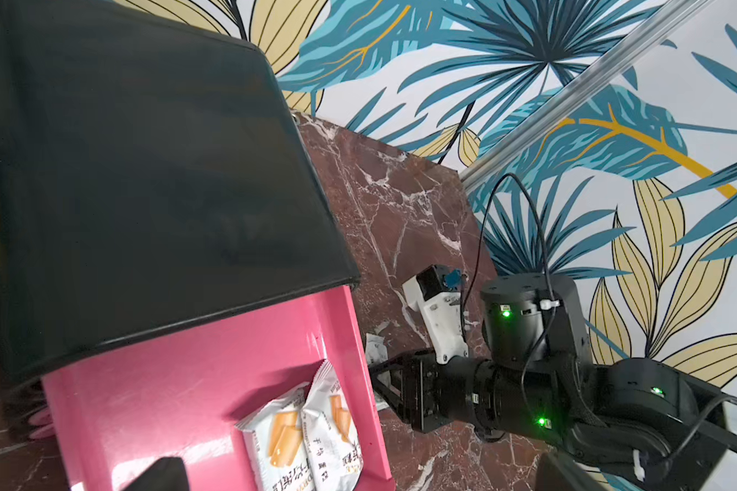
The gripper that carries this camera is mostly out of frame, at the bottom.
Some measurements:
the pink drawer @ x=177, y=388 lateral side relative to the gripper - left
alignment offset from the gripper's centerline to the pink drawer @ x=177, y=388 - left 103 mm; down 66 mm
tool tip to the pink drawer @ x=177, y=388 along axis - 94 mm
